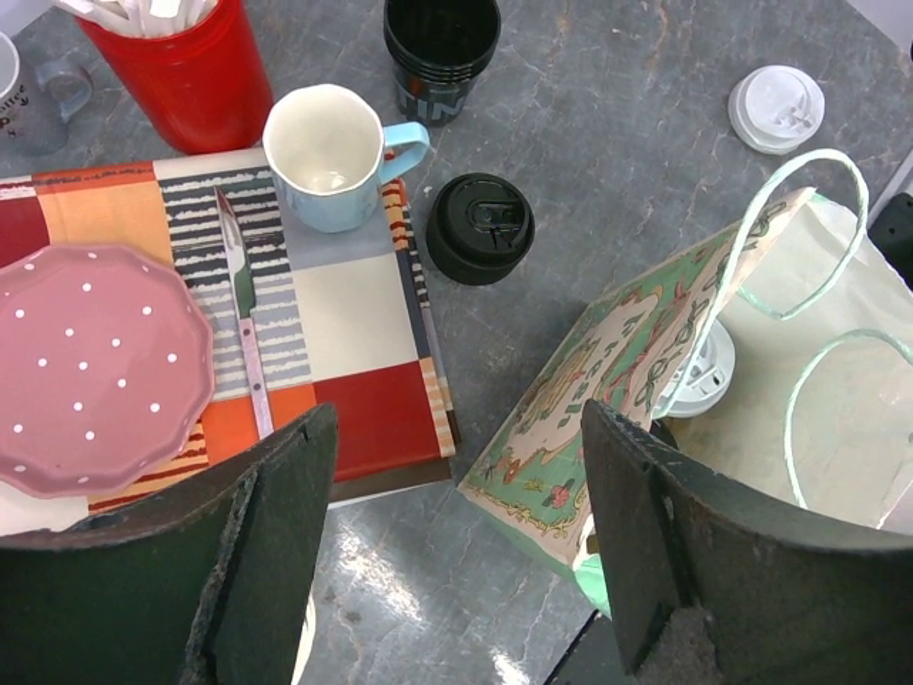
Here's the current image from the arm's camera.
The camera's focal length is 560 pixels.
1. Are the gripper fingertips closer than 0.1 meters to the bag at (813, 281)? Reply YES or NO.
NO
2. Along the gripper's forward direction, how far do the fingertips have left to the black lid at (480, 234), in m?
0.280 meters
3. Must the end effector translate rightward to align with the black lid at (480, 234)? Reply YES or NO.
YES
